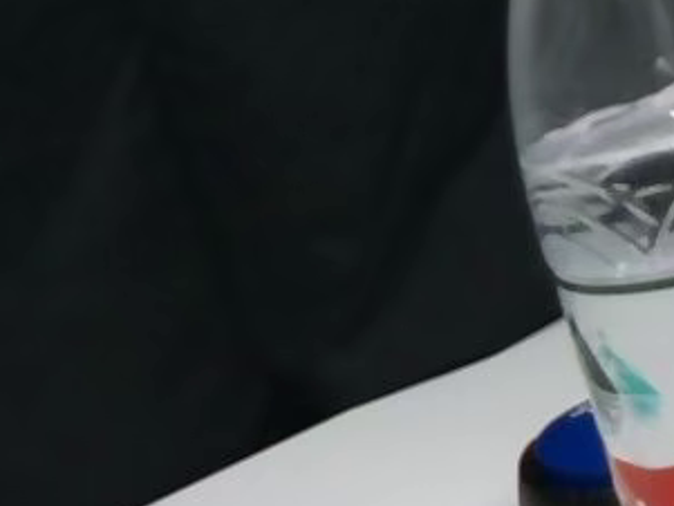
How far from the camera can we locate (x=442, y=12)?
632mm

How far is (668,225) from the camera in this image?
248 mm

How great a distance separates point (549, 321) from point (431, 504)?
18.9 centimetres

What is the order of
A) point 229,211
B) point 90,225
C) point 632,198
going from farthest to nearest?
1. point 229,211
2. point 90,225
3. point 632,198

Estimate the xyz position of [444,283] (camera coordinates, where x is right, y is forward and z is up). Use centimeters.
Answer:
(5.2, 65.0, -1.4)

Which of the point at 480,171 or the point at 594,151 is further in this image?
the point at 480,171

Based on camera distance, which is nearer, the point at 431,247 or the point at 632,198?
the point at 632,198

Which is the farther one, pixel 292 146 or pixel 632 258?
pixel 292 146

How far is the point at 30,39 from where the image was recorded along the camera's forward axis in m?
0.568

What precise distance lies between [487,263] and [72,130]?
207mm

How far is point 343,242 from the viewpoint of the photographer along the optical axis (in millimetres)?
637

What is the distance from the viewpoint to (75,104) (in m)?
0.581

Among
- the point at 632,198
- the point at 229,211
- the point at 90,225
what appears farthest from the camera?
the point at 229,211

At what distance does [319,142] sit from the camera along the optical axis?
624 millimetres

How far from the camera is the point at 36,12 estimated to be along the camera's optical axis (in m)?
0.569

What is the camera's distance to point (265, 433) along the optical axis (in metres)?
0.653

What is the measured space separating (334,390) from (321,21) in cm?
17.4

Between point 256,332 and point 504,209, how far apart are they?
134mm

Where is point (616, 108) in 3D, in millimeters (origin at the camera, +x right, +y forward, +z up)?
(51, 249, 26)

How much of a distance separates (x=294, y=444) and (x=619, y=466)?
361mm

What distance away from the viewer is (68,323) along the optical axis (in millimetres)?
587

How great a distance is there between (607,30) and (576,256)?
0.043 metres

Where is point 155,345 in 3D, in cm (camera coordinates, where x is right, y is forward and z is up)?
(-8.2, 61.1, -4.2)
